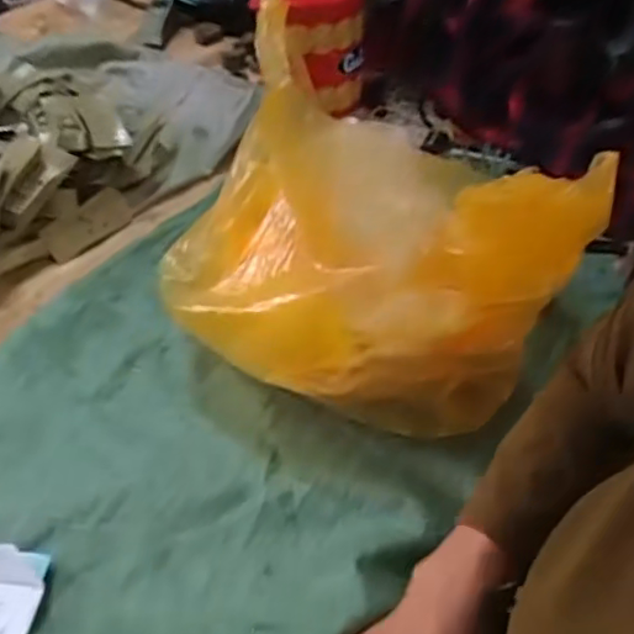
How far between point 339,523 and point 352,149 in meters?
0.29

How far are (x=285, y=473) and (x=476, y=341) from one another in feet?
0.61

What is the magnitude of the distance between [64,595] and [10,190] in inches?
17.52

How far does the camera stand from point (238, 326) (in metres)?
0.56

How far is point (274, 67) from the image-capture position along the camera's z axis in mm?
477

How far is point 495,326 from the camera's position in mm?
549

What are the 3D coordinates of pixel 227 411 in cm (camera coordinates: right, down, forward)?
(-7.8, 8.3, 61.5)

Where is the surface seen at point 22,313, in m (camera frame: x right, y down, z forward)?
(-0.311, -0.003, 0.743)

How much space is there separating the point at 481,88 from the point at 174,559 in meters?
0.64

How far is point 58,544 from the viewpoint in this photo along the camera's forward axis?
0.53m

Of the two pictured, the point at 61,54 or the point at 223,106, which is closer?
the point at 223,106

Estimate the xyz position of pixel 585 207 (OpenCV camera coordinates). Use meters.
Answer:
(0.192, -0.078, 0.500)

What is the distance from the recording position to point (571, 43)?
83.8 cm

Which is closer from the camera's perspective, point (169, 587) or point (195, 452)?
point (169, 587)

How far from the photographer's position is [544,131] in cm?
82.2

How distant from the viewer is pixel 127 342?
68.2cm

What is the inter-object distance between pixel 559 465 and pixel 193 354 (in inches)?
13.60

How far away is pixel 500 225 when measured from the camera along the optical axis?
0.49m

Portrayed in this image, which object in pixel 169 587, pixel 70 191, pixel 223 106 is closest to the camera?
pixel 169 587

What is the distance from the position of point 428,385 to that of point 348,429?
7.8 cm

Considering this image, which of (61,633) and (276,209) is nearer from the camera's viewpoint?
(61,633)

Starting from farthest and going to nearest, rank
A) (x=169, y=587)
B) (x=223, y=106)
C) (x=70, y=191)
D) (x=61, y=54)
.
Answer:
(x=61, y=54) → (x=223, y=106) → (x=70, y=191) → (x=169, y=587)

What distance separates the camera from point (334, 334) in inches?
21.23
